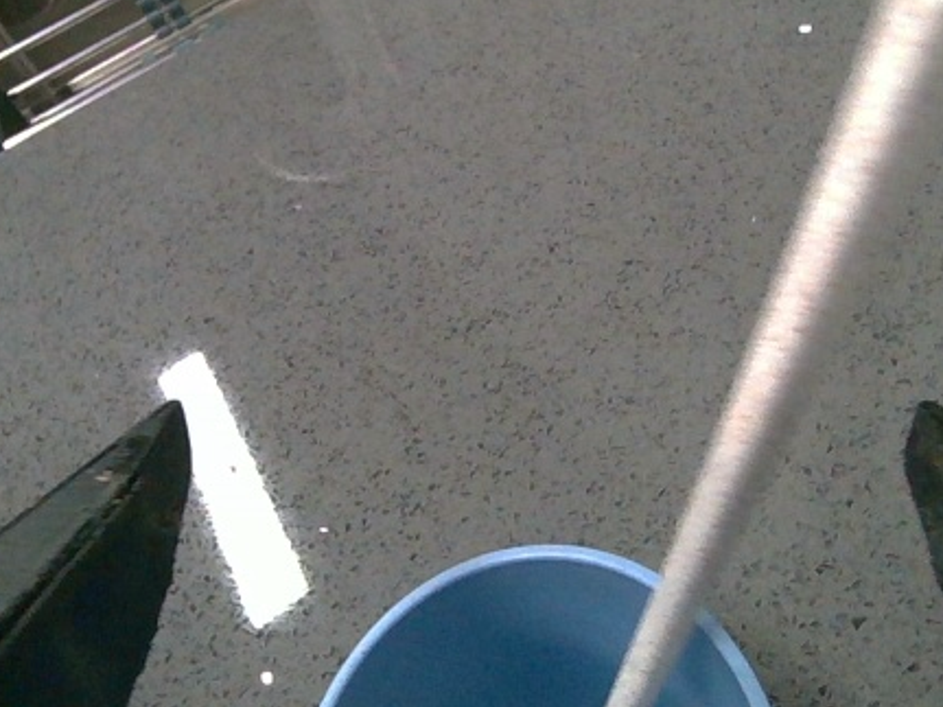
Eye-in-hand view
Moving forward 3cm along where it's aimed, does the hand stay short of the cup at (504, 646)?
Yes.

